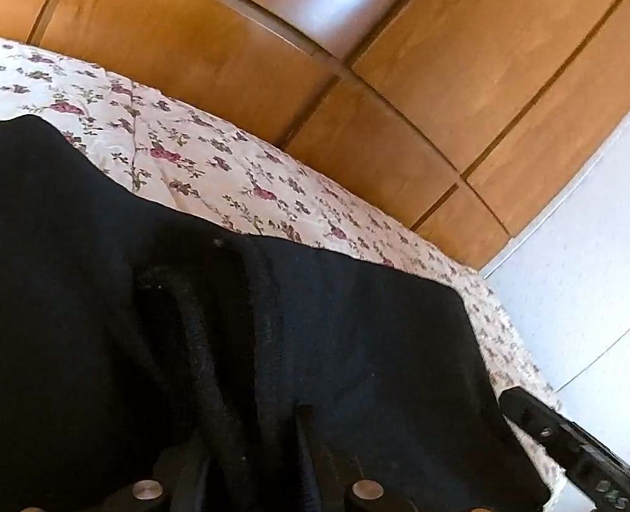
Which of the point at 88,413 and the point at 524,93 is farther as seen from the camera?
the point at 524,93

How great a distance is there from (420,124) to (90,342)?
65.5 cm

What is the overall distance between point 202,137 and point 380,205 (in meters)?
0.455

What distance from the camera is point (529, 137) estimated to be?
29.81 inches

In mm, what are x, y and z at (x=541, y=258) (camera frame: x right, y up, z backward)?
(664, 14, -985)

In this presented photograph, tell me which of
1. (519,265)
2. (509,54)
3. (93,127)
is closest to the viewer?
(93,127)

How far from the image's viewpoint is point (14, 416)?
7.1 centimetres

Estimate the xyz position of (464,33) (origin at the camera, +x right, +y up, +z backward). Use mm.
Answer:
(259, 373, -530)

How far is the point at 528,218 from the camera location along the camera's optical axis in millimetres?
996

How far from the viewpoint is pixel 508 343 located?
2.414ft

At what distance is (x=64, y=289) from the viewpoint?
3.86 inches

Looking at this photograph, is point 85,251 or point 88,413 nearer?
point 88,413

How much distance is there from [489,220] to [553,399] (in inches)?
18.37

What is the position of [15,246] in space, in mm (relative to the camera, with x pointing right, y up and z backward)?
(-93, 6, -95)

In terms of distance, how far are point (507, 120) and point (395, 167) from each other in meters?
0.289

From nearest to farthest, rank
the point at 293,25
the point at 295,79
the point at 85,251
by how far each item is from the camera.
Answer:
the point at 85,251, the point at 293,25, the point at 295,79

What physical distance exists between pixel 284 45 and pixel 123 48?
20.6 centimetres

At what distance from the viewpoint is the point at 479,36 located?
53.9 centimetres

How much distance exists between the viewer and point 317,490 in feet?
0.234

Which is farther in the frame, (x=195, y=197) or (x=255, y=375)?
(x=195, y=197)

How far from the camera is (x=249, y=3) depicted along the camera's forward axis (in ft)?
1.320

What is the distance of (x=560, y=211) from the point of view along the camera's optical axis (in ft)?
3.150

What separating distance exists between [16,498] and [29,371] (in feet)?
0.119
